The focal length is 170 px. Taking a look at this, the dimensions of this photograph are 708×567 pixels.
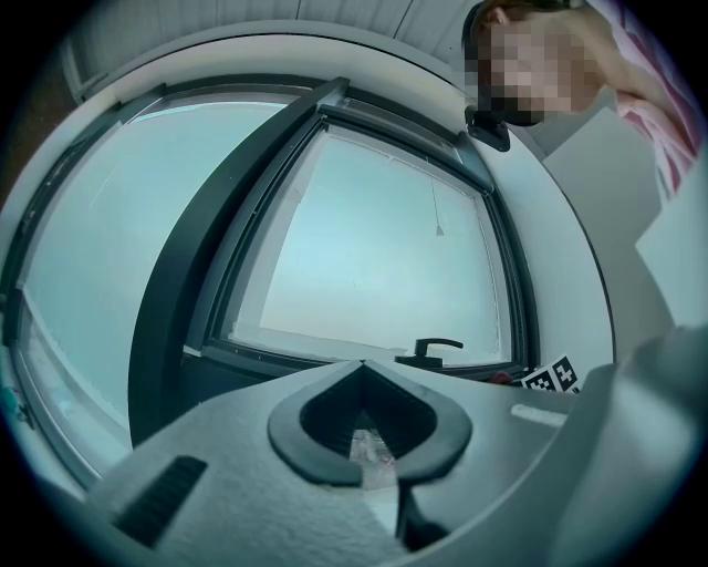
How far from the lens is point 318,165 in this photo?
1.476 ft

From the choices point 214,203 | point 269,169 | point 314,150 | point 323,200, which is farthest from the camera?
point 314,150

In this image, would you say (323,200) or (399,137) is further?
(399,137)

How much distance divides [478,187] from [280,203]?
2.613 feet

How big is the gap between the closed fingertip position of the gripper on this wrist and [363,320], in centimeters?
24.1

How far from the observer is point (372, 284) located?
0.382 metres

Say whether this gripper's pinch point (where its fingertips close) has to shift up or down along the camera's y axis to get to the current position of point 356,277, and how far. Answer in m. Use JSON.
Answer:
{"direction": "up", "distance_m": 0.066}

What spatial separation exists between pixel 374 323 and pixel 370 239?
0.209 metres

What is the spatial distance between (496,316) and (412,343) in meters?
0.394

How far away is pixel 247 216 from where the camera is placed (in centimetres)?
25.7

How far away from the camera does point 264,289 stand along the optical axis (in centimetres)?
31.0

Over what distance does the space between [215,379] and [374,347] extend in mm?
291

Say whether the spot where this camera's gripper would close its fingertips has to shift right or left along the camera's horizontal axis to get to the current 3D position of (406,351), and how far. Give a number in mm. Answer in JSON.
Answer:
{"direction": "right", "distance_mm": 106}

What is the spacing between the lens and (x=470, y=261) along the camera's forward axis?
0.521 meters

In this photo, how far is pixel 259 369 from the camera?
0.200 meters

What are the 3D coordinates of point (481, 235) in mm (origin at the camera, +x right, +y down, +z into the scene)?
(534, -204, 601)

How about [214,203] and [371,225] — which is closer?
[214,203]

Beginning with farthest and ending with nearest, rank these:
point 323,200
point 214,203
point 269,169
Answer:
1. point 323,200
2. point 269,169
3. point 214,203

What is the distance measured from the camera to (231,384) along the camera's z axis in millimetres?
188

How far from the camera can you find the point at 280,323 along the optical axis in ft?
0.985

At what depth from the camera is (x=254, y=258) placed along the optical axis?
1.022 feet

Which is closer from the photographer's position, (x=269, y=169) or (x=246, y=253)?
(x=246, y=253)

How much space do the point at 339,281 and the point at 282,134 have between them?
0.399 meters

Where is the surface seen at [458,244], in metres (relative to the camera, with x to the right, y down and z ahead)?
(0.359, -0.137, 0.527)

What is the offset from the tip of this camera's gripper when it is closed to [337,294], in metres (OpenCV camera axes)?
(-0.047, -0.030, 0.241)

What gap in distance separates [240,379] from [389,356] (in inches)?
11.10

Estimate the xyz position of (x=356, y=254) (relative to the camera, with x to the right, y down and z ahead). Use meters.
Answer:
(0.001, -0.069, 0.394)
